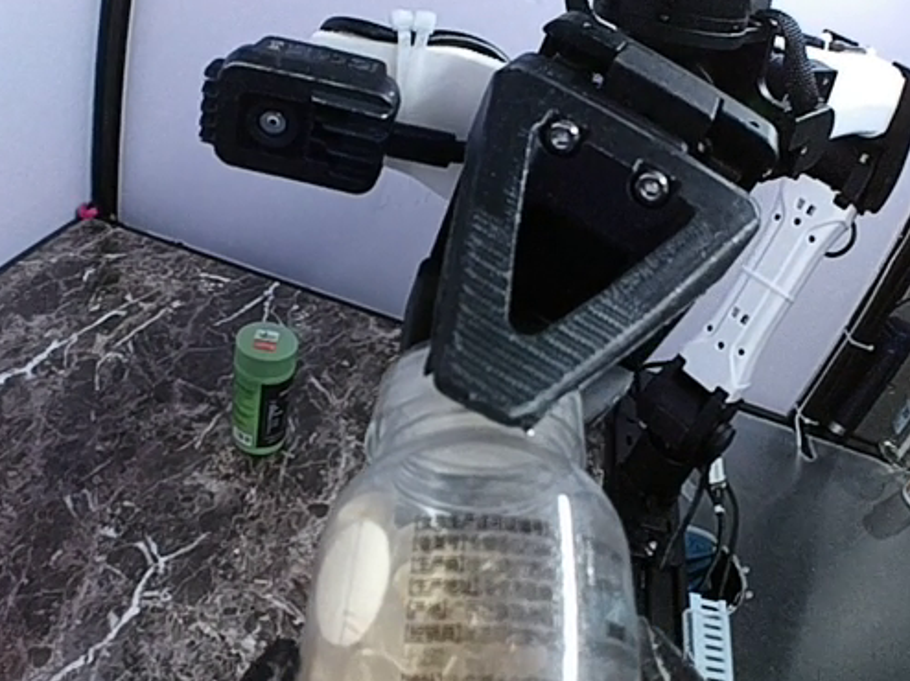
With y growing downward, would a filter keeping objects whose y is greater than the y of the bottle seen at x=470, y=639 keep the round lid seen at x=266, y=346?
No
Which arrow key, right or left, moves a cursor on this image from the bottle seen at x=470, y=639 toward the round lid?
Left
If the photo were rotated 180 degrees, would the round lid be to the left or right of the bottle seen at x=470, y=639?
Right
